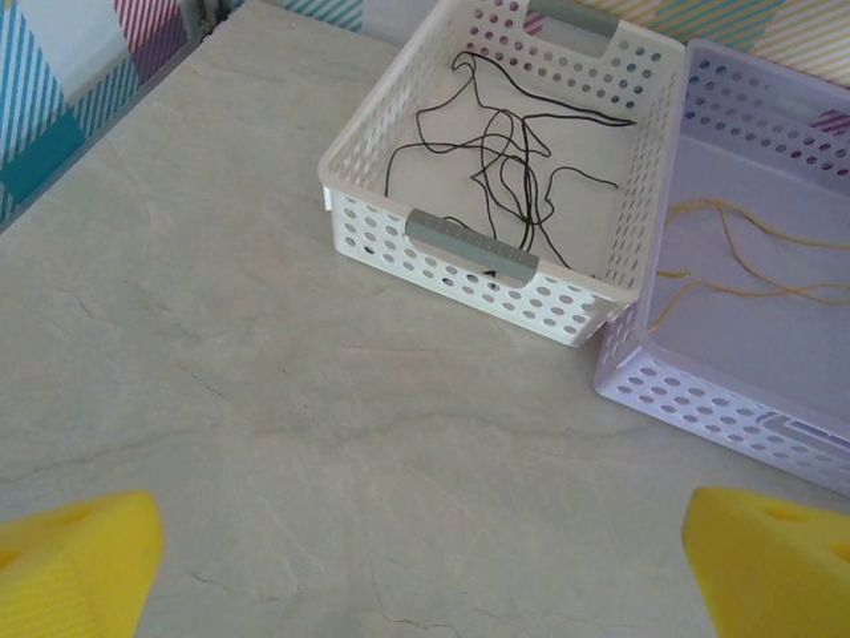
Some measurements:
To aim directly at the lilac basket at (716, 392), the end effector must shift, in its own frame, down.
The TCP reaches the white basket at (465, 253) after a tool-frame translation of 2.8 cm to the right, 2.6 cm down and 22.2 cm forward.
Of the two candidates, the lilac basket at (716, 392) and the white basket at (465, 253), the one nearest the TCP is the white basket.
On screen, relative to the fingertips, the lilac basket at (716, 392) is higher.
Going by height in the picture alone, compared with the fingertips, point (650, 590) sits lower.
